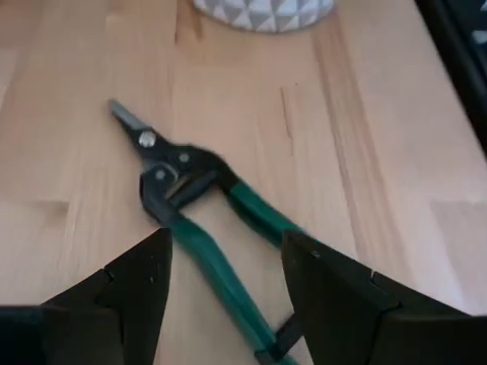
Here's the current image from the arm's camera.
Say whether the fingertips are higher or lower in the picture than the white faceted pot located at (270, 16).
The fingertips are lower in the picture.
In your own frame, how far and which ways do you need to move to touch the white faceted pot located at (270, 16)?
Getting the fingertips onto the white faceted pot located at (270, 16) requires moving 3.7cm right, 8.6cm up and 13.7cm forward.
